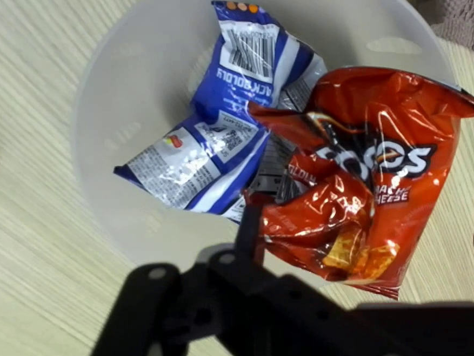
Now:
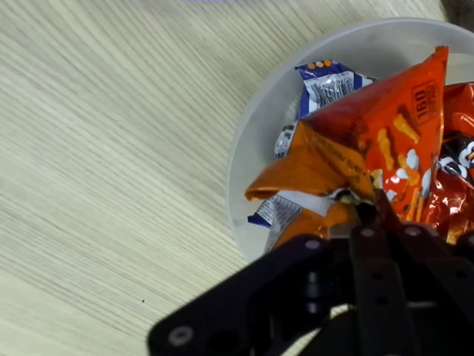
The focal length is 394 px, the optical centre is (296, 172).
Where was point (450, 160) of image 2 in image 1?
[352, 155]
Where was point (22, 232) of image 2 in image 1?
out of view
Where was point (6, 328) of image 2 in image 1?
out of view
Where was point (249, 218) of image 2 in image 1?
[116, 169]
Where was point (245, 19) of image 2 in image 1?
out of view
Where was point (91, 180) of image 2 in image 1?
out of view
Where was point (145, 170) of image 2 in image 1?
[7, 80]
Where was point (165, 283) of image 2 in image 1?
[17, 222]
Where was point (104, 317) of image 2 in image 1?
out of view
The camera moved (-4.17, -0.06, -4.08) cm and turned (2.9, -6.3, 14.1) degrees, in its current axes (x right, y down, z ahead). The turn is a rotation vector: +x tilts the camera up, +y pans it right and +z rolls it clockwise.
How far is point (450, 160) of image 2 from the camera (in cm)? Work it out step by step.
Match in image 1: (352, 155)
Lens distortion: small
With the camera's turn undone = (352, 155) rotated by (-2.9, 6.3, -14.1) degrees = (393, 156)
Parallax in x = 393 - 450 = -57 px
Pixels from centre = 393 - 296 = 97 px
Depth = (focal length × move right - pixels from centre × move ahead) / parallax = (394 × (-4.17) - 97 × (-4.08)) / (-57) = (-1642.98 - (-395.76)) / (-57) = -1247.22 / (-57) = 21.9 cm
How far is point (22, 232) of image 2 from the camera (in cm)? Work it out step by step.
Match in image 1: out of view, so can't triangulate
Depth by eye ≈ 30.7 cm
